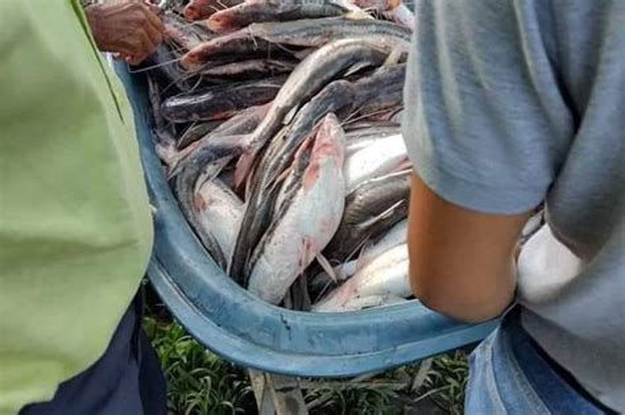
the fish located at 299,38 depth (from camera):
2.9 m
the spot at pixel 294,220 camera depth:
2.4 m
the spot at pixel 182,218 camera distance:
2.5 m
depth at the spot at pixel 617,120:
1.3 m
